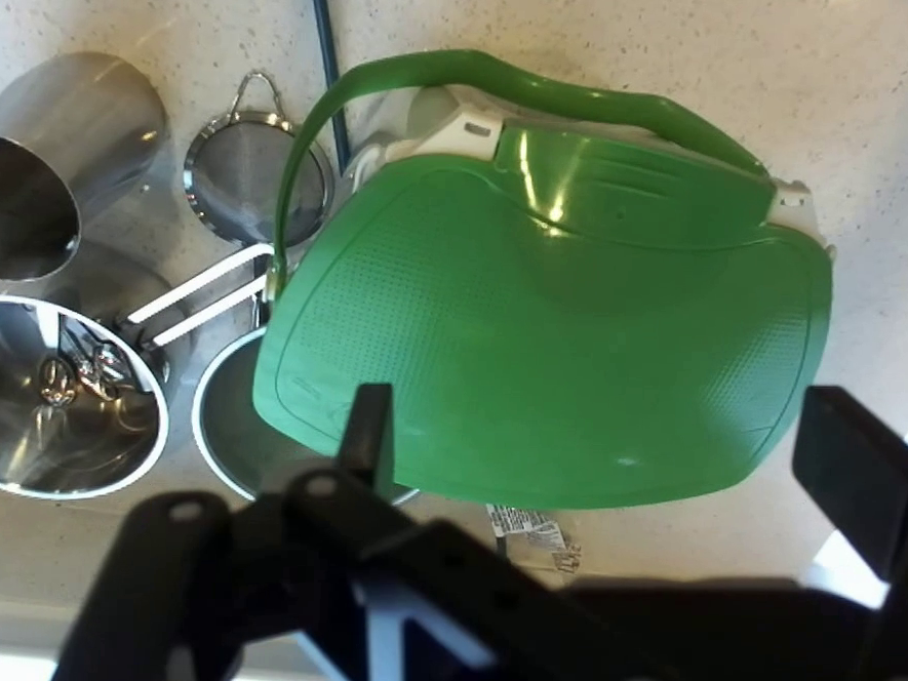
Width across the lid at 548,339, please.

24.5 centimetres.

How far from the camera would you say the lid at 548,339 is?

32.9 centimetres.

